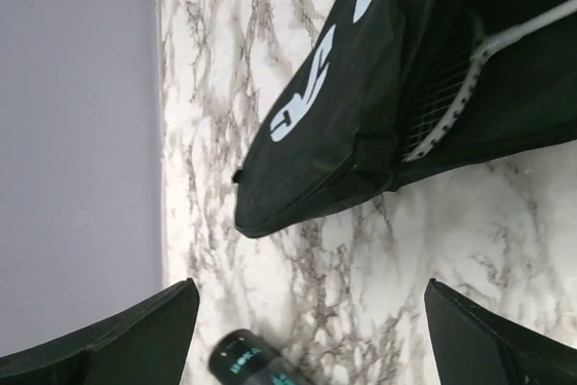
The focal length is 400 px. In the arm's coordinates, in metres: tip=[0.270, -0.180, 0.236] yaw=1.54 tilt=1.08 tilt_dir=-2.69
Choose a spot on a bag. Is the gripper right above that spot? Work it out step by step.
Bag: pixel (319, 158)
Going straight down, the gripper lands at: (507, 270)
Gap right in the picture ~ -0.046 m
Gap up in the picture ~ 0.067 m
Picture right, in the arm's axes = (cos(yaw), sin(yaw)) = (cos(1.54), sin(1.54)) = (0.031, 1.000)
Picture up, in the arm's axes = (-sin(yaw), cos(yaw)) = (-1.000, 0.031)
Move = gap right * picture right + gap up * picture up = -0.046 * (0.031, 1.000) + 0.067 * (-1.000, 0.031) = (-0.068, -0.044) m
New position = tip + move = (0.270, -0.180) + (-0.068, -0.044) = (0.202, -0.224) m
Distance to move = sqrt((-0.068)**2 + (-0.044)**2) = 0.081 m
Lined up (within 0.02 m)? 0.081 >= 0.02, so no
